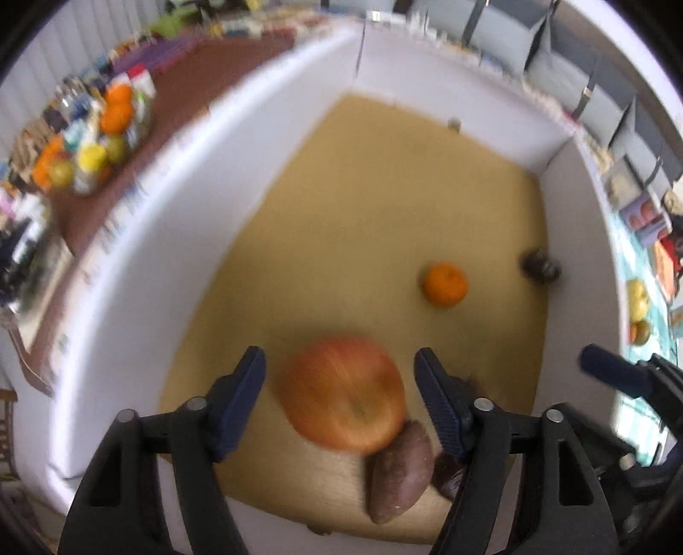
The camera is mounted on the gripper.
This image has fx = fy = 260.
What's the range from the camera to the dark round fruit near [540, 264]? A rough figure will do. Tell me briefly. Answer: Looks like 192 millimetres.
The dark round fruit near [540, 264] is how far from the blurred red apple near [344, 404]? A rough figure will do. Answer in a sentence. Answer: It's about 216 millimetres.
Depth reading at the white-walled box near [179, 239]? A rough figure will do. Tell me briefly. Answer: 131 millimetres from the camera.
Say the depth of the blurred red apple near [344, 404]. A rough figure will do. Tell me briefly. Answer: Approximately 105 millimetres.
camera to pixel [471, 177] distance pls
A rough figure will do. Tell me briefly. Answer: Close to 245 millimetres.
